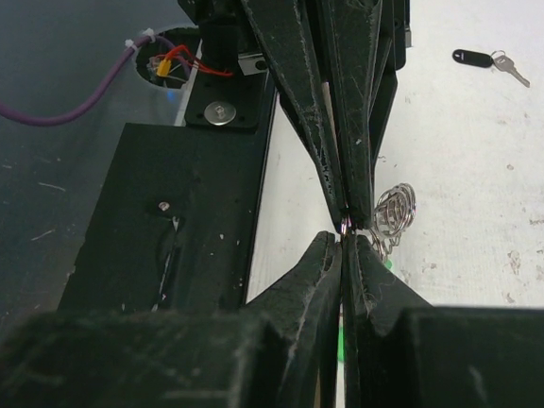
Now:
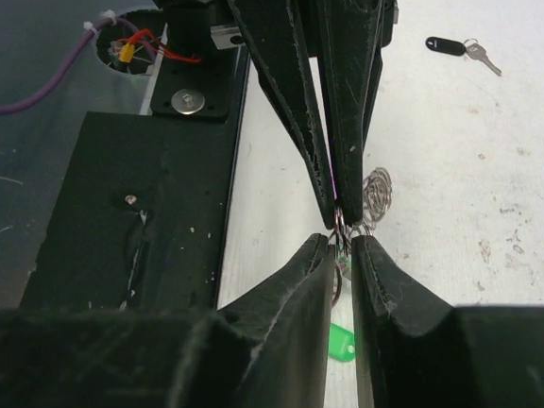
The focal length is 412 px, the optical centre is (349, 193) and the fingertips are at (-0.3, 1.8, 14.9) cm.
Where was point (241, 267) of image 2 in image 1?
[268, 274]
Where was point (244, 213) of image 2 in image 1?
[272, 222]
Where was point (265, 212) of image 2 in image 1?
[293, 220]
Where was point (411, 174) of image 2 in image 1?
[438, 184]
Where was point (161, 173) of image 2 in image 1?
[193, 181]
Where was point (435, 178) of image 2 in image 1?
[463, 188]
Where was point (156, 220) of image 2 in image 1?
[187, 226]
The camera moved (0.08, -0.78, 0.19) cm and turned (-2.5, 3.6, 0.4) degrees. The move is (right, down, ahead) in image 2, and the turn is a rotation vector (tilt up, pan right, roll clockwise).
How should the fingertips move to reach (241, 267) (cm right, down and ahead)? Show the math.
Match in image 1: (268, 274)
Lens distortion: small
Without the rotation = (268, 274) rotated by (2.5, -3.6, -0.4) degrees = (242, 257)
Shift in y = 257 - 267 = -10 px
Pixels from centre = 257 - 193 = 64 px
Depth = (focal length * move down - pixels from centre * move ahead) / shift = (412 * (-0.78) - 64 * 0.19) / (-10) = (-321.36 - 12.16) / (-10) = -333.52 / (-10) = 33.4 cm
Right of the camera = (x - centre x) * depth / focal length = (241 - 349) * 33.4 / 412 = -8.8 cm
Down from the camera = (y - centre y) * depth / focal length = (267 - 193) * 33.4 / 412 = 6.0 cm
From the fingertips = (right, down, depth) - fingertips = (-8.8, 6.0, 33.4) - (-0.3, 1.8, 14.9) = (-8.5, 4.2, 18.5) cm
Between the fingers? no
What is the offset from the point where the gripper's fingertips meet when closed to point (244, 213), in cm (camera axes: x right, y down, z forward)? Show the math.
Match in image 1: (272, 222)
Lens distortion: small
Without the rotation = (272, 222) rotated by (2.5, -3.6, -0.4) degrees = (245, 205)
Shift in y = 205 - 213 = -8 px, too small to triangulate
Estimated depth: about 35.0 cm
Right of the camera = (x - centre x) * depth / focal length = (244 - 349) * 35.0 / 412 = -8.9 cm
Down from the camera = (y - centre y) * depth / focal length = (213 - 193) * 35.0 / 412 = 1.7 cm
From the fingertips = (right, down, depth) - fingertips = (-8.9, 1.7, 35.0) - (-0.3, 1.8, 14.9) = (-8.6, -0.1, 20.1) cm
Between the fingers? no
